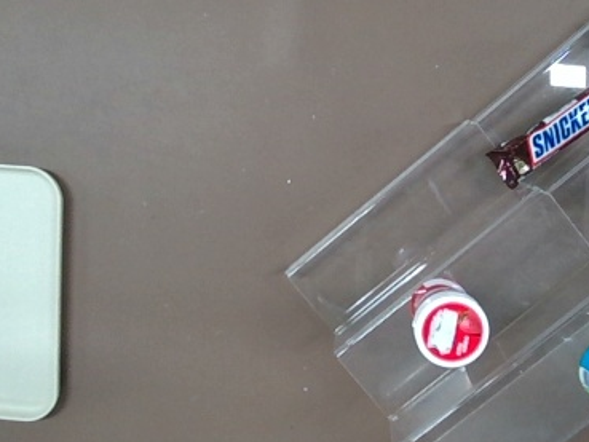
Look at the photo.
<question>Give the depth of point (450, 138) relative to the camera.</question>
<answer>58.2 cm</answer>
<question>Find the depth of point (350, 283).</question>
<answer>61.1 cm</answer>
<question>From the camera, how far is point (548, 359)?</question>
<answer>47.6 cm</answer>
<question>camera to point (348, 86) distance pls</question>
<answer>59.3 cm</answer>
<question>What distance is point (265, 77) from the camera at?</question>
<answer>60.4 cm</answer>
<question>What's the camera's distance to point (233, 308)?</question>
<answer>63.0 cm</answer>
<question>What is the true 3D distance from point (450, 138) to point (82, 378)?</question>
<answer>43.8 cm</answer>
